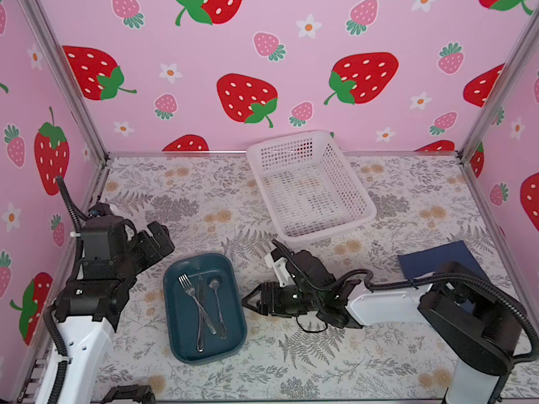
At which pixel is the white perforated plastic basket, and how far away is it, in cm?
(310, 191), 113.8 cm
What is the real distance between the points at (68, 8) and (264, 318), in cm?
87.6
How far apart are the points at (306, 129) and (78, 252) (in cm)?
79.5
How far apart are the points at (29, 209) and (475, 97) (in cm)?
123.1
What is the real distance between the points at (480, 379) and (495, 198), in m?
0.738
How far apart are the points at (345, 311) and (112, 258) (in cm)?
39.9
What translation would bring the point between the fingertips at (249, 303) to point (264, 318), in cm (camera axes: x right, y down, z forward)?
3.3, 4.4, 2.9
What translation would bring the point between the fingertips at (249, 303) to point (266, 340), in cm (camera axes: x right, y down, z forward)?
3.8, 8.4, -0.1
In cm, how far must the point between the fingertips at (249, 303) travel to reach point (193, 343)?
15.4
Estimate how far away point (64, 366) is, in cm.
45.4
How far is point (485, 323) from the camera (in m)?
0.491
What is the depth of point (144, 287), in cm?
95.4
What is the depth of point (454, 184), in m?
1.172
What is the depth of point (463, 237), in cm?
105.0
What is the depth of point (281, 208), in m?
1.096
